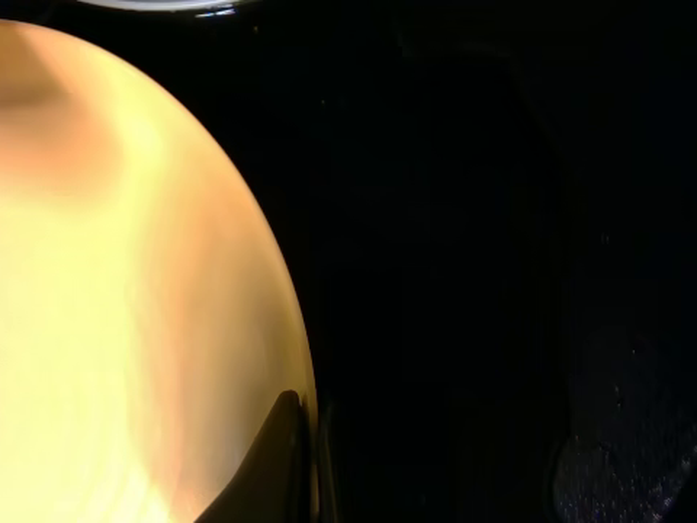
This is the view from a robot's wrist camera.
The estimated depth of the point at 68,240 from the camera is 0.113 m.
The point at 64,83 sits 0.106 m from the camera.
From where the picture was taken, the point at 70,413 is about 0.112 m away.
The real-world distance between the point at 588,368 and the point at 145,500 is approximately 0.116 m.
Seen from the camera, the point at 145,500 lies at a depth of 0.114 m.
